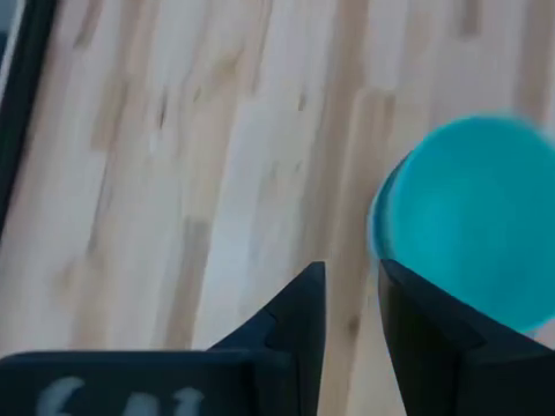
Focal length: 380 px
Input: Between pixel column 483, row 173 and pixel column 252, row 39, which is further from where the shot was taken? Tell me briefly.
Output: pixel column 252, row 39
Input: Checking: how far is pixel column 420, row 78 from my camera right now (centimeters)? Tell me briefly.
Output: About 41.7 cm.
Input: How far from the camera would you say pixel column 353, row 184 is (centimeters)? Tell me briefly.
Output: 41.2 cm or so.
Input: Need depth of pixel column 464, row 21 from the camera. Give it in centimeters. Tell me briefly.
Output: Maybe 41.9 cm.
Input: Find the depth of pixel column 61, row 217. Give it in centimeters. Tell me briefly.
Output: Depth: 43.8 cm.
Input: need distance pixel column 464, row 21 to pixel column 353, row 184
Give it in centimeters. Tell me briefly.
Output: Looks like 23.6 cm.
